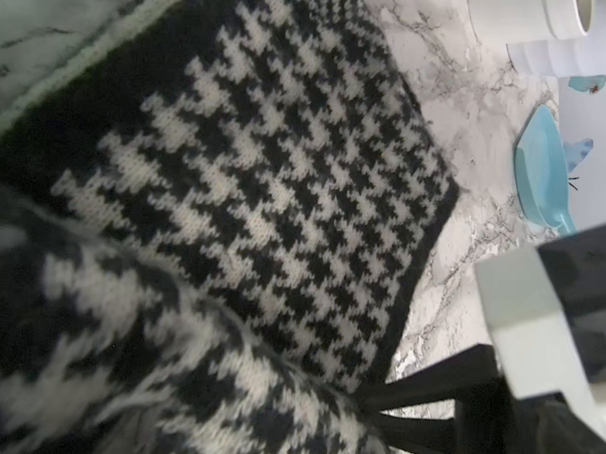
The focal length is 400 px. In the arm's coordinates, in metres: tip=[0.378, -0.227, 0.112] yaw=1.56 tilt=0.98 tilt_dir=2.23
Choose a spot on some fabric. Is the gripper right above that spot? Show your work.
Fabric: pixel (225, 137)
Going straight down, the gripper lands at: (227, 376)
Error right in the picture ~ 0.019 m
Error up in the picture ~ 0.078 m
Picture right, in the arm's axes = (cos(yaw), sin(yaw)) = (cos(1.56), sin(1.56)) = (0.011, 1.000)
Picture up, in the arm's axes = (-sin(yaw), cos(yaw)) = (-1.000, 0.011)
Move = error right * picture right + error up * picture up = 0.019 * (0.011, 1.000) + 0.078 * (-1.000, 0.011) = (-0.078, 0.020) m
Goal = tip + move = (0.378, -0.227) + (-0.078, 0.020) = (0.300, -0.207) m
Length of the move = sqrt((-0.078)**2 + 0.020**2) = 0.081 m
Lined up (within 0.02 m)? 0.081 >= 0.02, so no
